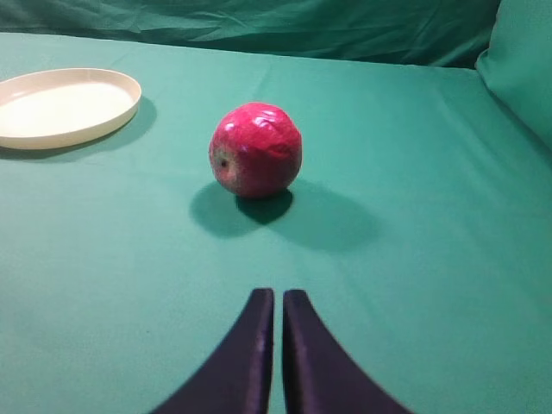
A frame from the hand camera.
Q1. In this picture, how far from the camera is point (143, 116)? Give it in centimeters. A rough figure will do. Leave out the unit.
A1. 50

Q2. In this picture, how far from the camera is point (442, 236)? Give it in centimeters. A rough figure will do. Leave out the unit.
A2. 34

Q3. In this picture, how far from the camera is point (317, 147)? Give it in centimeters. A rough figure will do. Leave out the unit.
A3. 46

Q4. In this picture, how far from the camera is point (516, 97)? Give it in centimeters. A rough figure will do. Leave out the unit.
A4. 51

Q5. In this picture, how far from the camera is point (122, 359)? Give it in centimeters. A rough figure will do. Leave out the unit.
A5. 25

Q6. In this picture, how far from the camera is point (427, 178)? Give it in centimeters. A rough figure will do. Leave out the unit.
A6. 41

